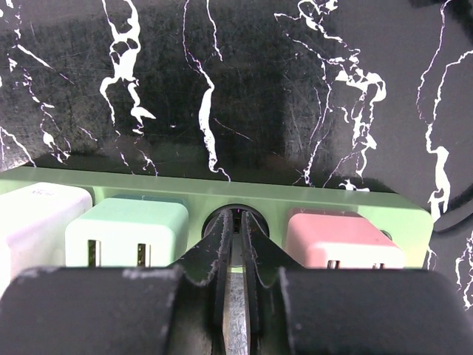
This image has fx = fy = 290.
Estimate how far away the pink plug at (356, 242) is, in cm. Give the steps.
Real span: about 4.7 cm
Edge pixels: (286, 238), (397, 245)
Apparent span = sqrt((397 - 286)^2 + (245 - 238)^2) = 111 px
Distance from the camera = focal length * real span / apparent span = 290 * 4.7 / 111 = 12.3 cm
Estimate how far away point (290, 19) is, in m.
0.152
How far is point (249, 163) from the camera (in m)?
0.176
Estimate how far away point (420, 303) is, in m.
0.032
